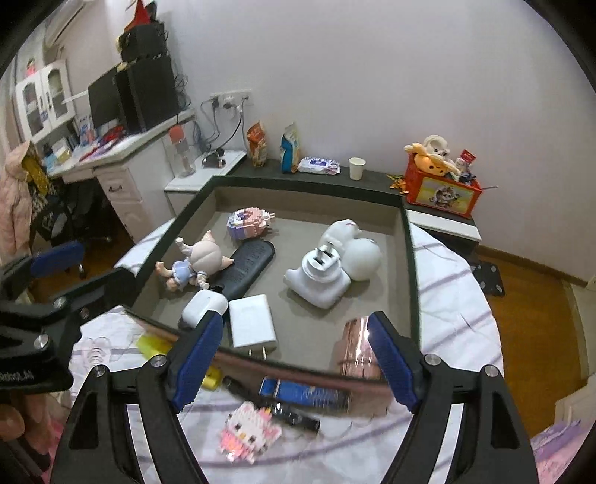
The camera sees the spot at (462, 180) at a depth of 76.4 centimetres.
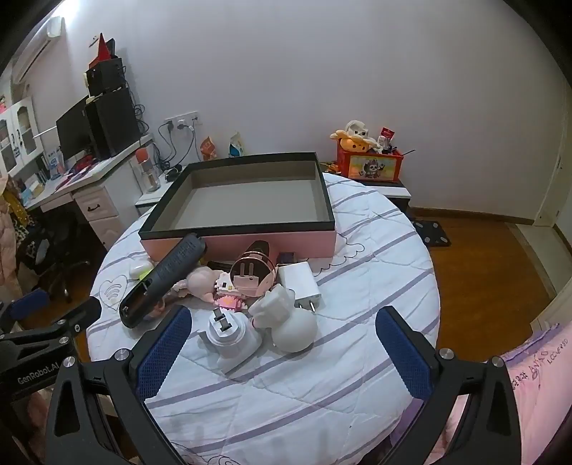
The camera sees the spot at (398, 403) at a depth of 14.3 centimetres.
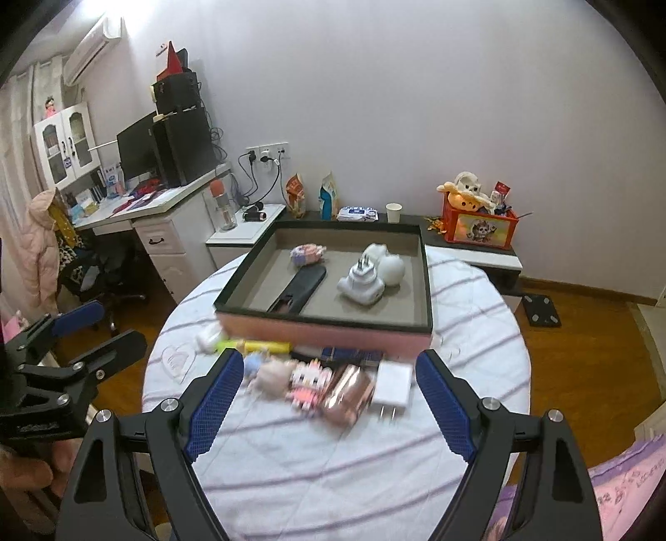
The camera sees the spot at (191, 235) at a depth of 107.6 centimetres.
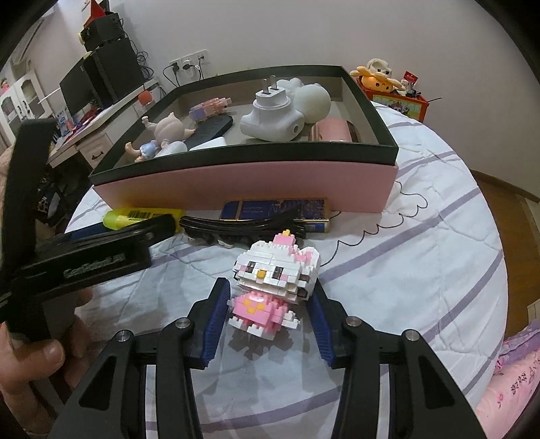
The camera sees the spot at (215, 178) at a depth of 14.3 centimetres.
